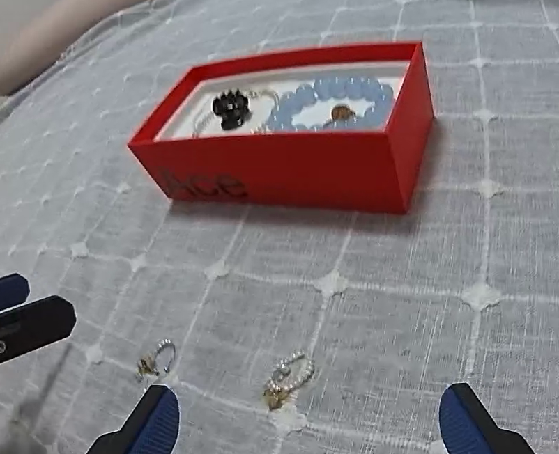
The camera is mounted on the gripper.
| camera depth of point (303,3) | 0.496 m |
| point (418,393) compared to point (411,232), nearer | point (418,393) |
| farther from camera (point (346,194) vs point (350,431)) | point (346,194) |
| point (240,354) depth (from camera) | 0.207 m |
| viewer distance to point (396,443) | 0.150 m |
